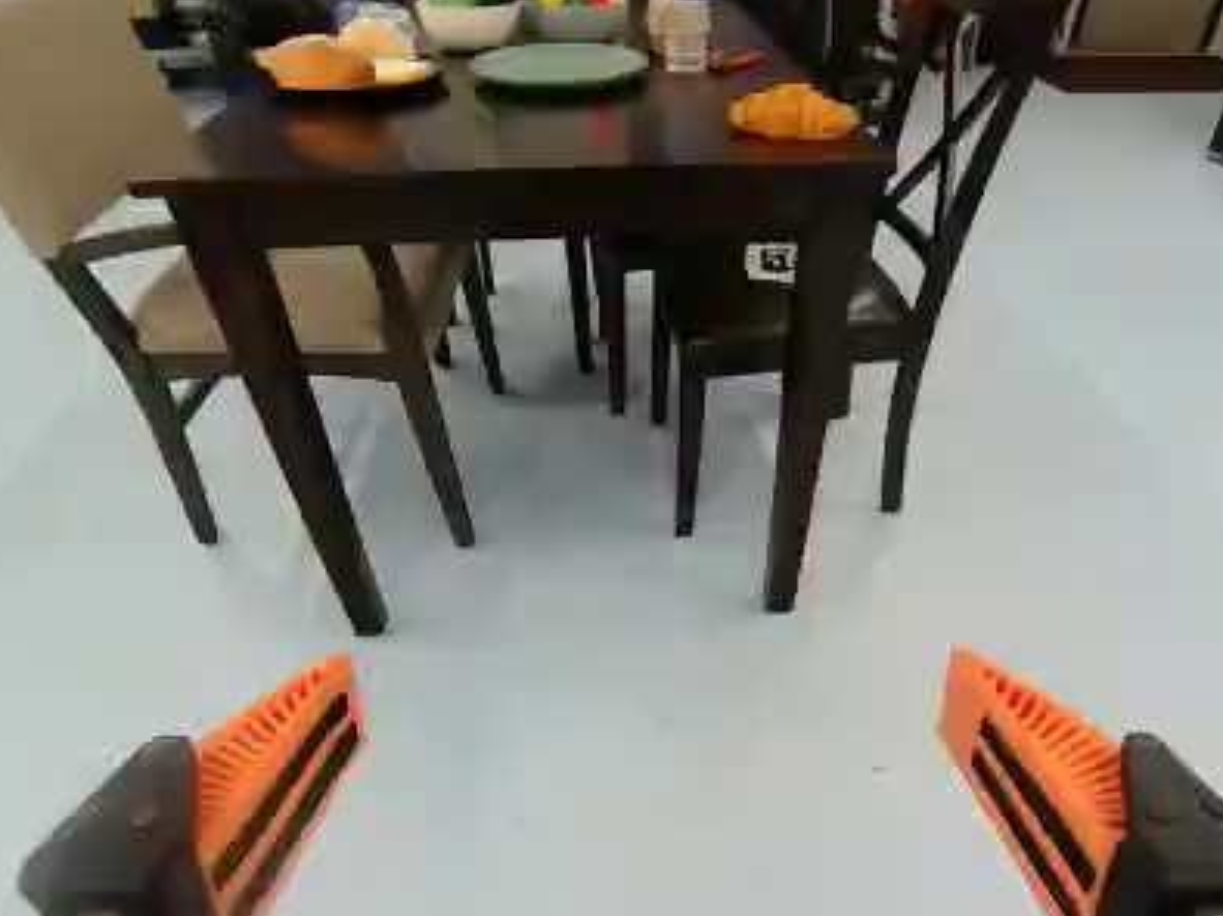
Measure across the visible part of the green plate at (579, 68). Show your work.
True span: about 24.4 cm
Edge pixels: (470, 68), (647, 68)
Span in the image = 647 - 470 = 177 px
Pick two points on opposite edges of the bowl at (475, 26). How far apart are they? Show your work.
True span: about 14.0 cm
Edge pixels: (420, 26), (513, 26)
Span in the image = 513 - 420 = 93 px
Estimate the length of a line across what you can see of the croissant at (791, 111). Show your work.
True span: about 12.9 cm
Edge pixels: (731, 111), (852, 111)
Span in the image = 852 - 731 = 121 px
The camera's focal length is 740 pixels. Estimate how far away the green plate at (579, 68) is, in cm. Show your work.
Depth = focal length * true span / span in the image = 740 * 24.4 / 177 = 102.0 cm
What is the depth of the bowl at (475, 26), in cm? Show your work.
Depth = focal length * true span / span in the image = 740 * 14.0 / 93 = 111.4 cm
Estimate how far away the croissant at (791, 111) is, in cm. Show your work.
Depth = focal length * true span / span in the image = 740 * 12.9 / 121 = 78.9 cm
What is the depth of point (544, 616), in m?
1.20
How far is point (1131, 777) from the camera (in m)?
0.12
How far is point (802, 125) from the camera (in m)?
0.79
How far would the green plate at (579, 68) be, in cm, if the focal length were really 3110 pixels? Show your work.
Depth = focal length * true span / span in the image = 3110 * 24.4 / 177 = 428.7 cm
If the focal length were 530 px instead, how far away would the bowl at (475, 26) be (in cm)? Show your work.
Depth = focal length * true span / span in the image = 530 * 14.0 / 93 = 79.8 cm
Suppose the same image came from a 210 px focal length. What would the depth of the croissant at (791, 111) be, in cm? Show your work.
Depth = focal length * true span / span in the image = 210 * 12.9 / 121 = 22.4 cm
